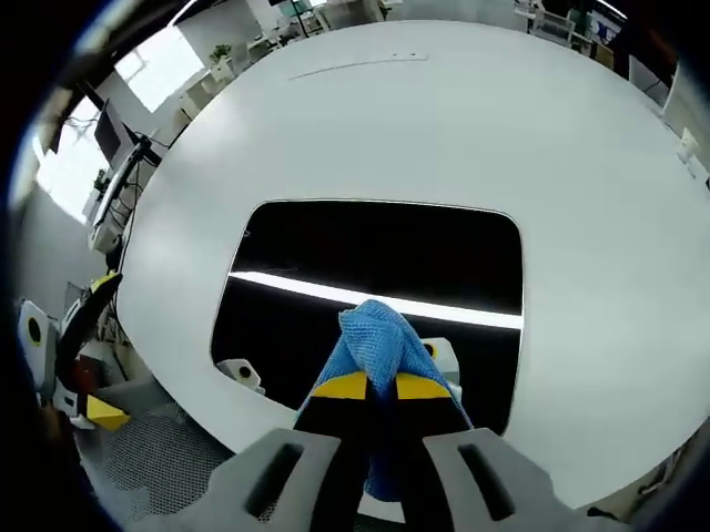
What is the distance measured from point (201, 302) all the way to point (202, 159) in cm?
29.4

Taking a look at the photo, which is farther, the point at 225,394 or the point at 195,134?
the point at 195,134

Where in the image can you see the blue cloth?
(378, 333)

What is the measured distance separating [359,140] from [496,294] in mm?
196

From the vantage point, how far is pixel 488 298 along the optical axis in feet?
0.439

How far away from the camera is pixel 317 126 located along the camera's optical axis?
9.74 inches

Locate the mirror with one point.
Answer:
(378,249)

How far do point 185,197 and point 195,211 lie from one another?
0.068 meters

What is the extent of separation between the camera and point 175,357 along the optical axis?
177 mm

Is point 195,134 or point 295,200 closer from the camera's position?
point 295,200

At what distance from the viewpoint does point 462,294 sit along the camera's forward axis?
13.9cm

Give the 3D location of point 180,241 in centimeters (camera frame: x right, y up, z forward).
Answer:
(-24.9, 3.7, 23.8)

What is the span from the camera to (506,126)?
0.190 metres

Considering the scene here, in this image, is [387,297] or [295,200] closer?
[387,297]

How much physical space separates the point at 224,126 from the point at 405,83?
0.356 m

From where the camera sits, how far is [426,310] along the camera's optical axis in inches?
5.53

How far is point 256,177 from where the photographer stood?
235 mm

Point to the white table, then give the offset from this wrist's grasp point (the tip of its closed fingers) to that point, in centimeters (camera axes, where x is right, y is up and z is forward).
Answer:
(444, 122), offset (7.3, 21.4, 7.9)

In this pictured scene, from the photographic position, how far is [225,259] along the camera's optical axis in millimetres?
201

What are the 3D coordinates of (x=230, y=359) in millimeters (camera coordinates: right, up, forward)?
(-112, -75, 159)
